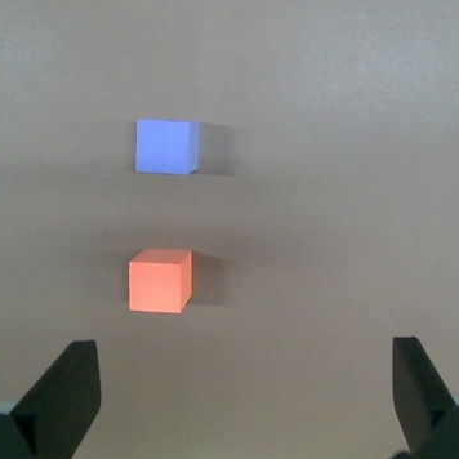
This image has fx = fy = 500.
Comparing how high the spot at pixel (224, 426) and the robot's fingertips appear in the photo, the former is lower.
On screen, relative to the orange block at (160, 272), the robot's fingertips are lower.
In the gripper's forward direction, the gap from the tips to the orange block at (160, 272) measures 41.3 cm.
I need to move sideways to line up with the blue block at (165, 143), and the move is 11.4 cm left.
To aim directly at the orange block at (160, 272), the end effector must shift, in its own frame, down.
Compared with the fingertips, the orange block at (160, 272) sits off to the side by 12.5 cm left.
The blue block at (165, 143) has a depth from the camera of 56.5 cm.
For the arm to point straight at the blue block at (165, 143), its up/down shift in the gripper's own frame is 3.8 cm up.
